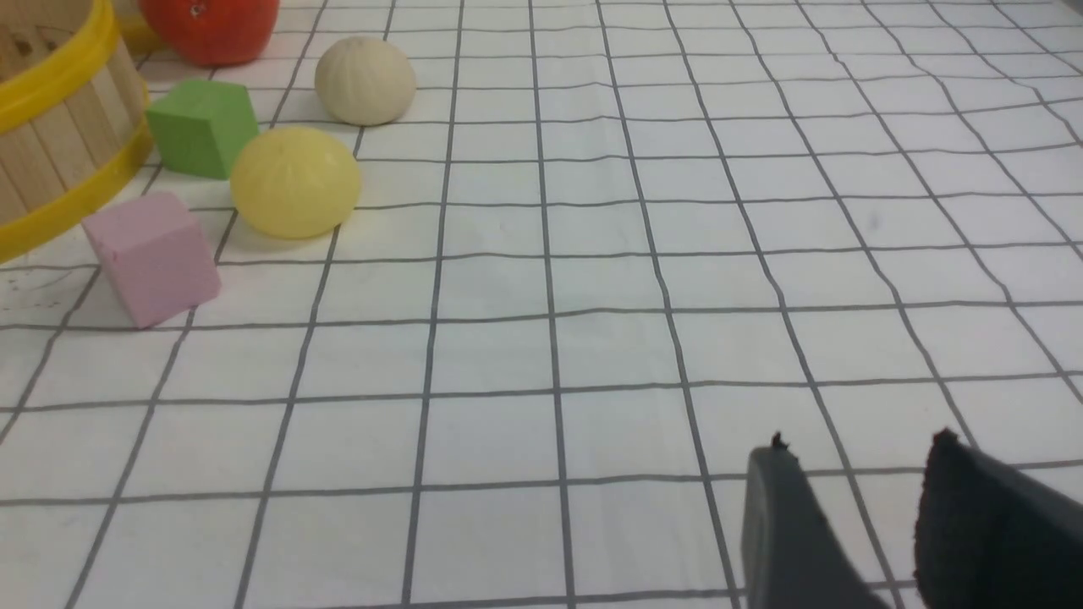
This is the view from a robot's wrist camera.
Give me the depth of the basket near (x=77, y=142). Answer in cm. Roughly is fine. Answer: 35 cm
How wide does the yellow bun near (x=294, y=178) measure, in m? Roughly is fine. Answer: 0.05 m
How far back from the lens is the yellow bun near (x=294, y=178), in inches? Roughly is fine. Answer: 13 in
